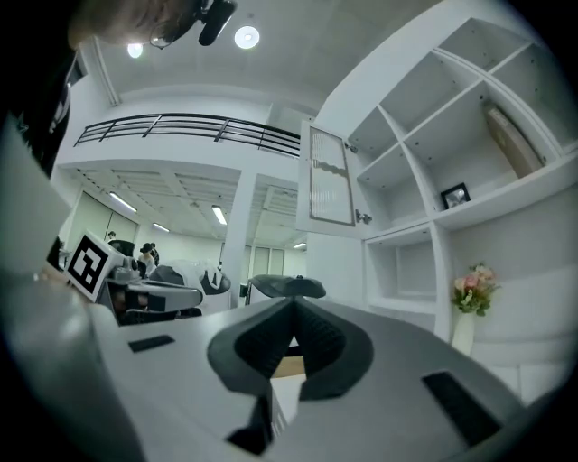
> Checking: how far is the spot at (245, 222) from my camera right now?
~155.4 centimetres
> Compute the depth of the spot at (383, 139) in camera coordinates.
~66.3 centimetres
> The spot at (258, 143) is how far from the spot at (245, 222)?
~153.0 centimetres
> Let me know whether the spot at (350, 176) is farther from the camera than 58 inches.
no
